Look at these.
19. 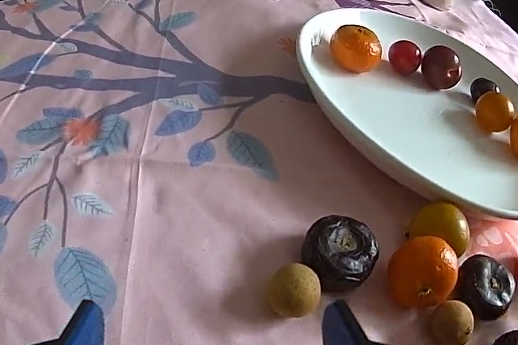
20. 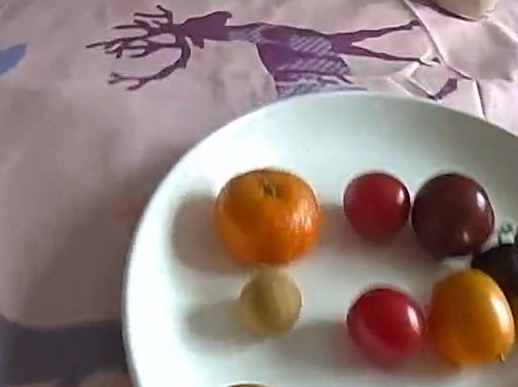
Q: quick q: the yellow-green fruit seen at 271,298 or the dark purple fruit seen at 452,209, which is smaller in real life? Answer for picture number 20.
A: the yellow-green fruit
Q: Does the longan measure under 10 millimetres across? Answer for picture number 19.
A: no
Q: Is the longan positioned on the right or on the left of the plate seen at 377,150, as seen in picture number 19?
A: left
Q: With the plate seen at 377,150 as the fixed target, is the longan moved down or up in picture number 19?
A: up
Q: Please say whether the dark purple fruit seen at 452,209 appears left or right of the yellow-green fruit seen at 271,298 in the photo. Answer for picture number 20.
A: right
